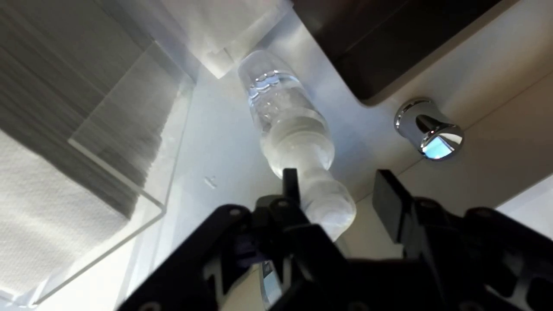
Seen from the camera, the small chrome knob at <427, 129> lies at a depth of 11 inches.
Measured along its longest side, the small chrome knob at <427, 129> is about 3 inches.
